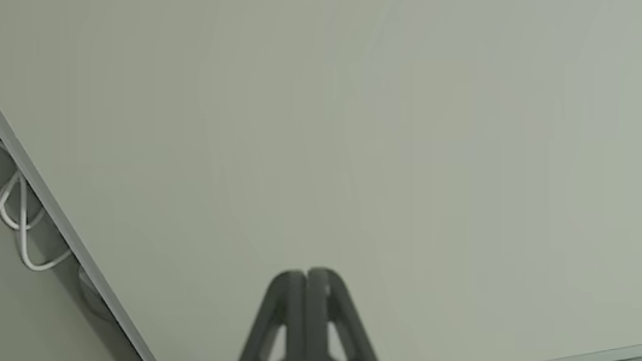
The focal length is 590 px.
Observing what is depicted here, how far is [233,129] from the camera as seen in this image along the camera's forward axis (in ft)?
2.304

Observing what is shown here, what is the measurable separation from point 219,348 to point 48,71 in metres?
0.450

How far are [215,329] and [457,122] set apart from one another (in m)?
0.455

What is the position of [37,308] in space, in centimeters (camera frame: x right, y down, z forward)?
(-38.1, 17.3, 77.9)

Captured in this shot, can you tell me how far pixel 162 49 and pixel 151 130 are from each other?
98 mm

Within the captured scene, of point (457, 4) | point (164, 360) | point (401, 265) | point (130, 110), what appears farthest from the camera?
point (164, 360)

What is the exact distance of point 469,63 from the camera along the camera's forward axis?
0.653m

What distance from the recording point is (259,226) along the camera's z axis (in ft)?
2.505

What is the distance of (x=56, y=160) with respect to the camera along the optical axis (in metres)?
0.732

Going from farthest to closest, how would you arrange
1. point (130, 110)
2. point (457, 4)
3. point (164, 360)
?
1. point (164, 360)
2. point (130, 110)
3. point (457, 4)

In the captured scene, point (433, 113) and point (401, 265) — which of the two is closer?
point (433, 113)

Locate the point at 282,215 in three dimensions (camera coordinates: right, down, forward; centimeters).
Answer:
(-4.8, 4.6, 75.5)

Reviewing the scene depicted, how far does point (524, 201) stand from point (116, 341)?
660 mm

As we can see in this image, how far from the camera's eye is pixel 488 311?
81.1 cm

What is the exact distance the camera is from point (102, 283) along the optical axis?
81.8cm

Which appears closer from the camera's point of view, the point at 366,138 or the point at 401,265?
the point at 366,138

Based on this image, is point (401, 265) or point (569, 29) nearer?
point (569, 29)

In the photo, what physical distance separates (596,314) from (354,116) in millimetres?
448

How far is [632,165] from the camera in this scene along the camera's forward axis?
0.696 metres

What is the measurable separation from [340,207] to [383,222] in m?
0.059

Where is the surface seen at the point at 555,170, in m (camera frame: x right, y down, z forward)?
(0.281, -0.012, 0.705)

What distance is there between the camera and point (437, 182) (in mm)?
721

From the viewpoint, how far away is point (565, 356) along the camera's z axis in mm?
842
